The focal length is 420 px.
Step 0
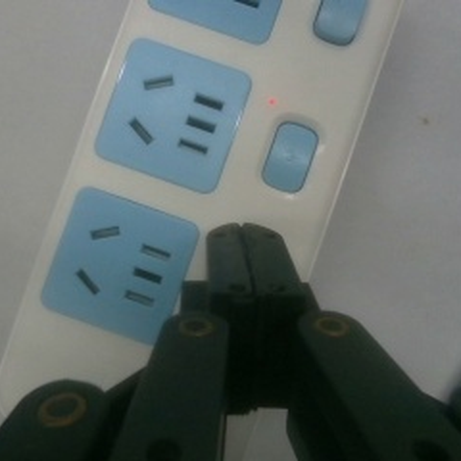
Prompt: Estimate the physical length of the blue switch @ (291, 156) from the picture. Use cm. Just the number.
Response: 1.8

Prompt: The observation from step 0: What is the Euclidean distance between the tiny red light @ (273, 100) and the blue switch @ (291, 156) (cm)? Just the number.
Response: 1.6

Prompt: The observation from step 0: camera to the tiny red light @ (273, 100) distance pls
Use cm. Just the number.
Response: 11.0

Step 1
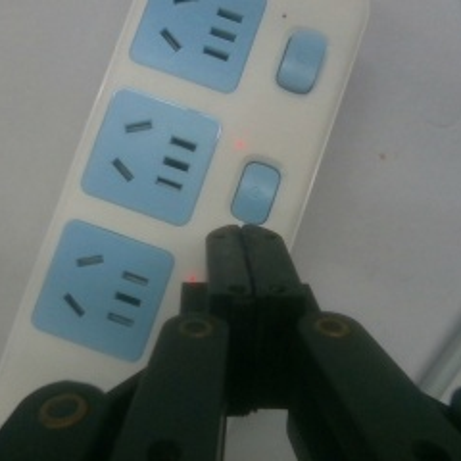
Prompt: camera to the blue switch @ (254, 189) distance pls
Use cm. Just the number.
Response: 12.4

